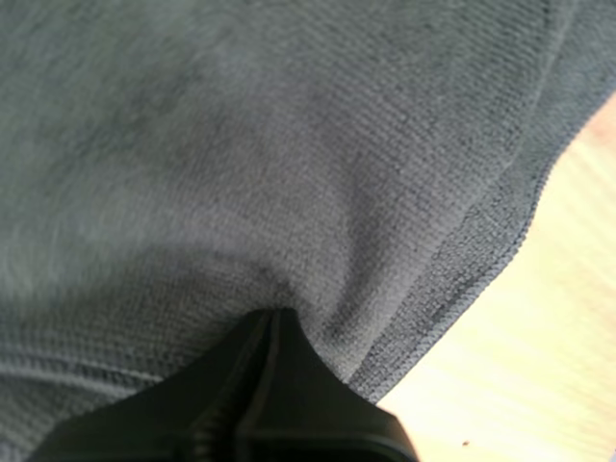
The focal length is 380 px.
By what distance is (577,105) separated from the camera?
12.9 cm

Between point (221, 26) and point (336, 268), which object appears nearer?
point (221, 26)

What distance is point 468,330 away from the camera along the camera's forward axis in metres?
0.14

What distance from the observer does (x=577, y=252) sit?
0.15 m

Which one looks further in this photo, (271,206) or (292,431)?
(271,206)

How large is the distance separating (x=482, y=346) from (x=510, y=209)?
2.30 inches

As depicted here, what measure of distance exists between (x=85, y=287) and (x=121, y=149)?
0.04 m

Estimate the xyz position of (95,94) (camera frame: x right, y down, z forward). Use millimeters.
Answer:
(-49, -30, 83)

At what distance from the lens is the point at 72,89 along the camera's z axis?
8.1 cm

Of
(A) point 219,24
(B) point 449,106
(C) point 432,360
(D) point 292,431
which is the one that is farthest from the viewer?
(C) point 432,360

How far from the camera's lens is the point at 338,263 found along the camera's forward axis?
110mm

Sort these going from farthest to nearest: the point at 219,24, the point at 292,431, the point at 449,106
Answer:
the point at 449,106
the point at 219,24
the point at 292,431

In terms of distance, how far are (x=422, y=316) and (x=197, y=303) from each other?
0.07m

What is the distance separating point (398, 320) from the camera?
0.12 metres

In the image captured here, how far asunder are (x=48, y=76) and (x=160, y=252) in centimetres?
4.5

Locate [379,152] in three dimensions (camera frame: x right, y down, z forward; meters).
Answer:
(0.018, -0.021, 0.105)

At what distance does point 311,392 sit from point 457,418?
11.8 cm

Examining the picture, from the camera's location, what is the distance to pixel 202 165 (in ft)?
0.31

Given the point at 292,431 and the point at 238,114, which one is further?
the point at 238,114

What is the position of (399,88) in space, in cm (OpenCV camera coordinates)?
(2.4, -3.9, 10.4)

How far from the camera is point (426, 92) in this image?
0.351ft

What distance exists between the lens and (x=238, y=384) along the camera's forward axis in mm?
67

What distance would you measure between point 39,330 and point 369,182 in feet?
0.30
